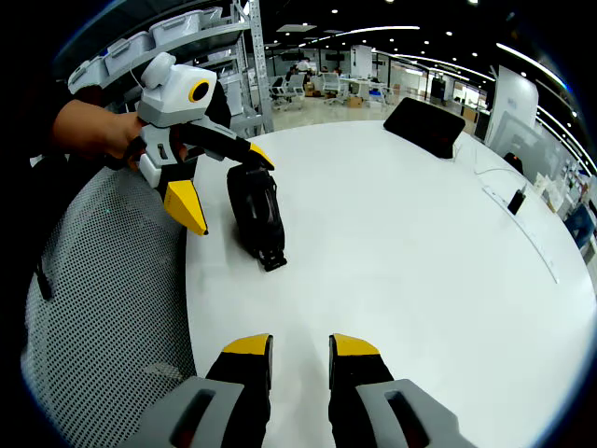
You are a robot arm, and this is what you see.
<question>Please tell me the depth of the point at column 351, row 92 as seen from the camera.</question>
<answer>Somewhere near 3236 millimeters.</answer>
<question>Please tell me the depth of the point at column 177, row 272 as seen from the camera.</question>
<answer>Somewhere near 227 millimeters.</answer>
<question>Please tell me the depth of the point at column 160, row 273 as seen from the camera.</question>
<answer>Somewhere near 200 millimeters.</answer>
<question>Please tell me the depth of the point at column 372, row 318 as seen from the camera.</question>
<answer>Somewhere near 161 millimeters.</answer>
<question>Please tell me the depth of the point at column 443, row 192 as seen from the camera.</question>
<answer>Somewhere near 282 millimeters.</answer>
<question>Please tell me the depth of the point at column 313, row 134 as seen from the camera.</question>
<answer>Somewhere near 453 millimeters.</answer>
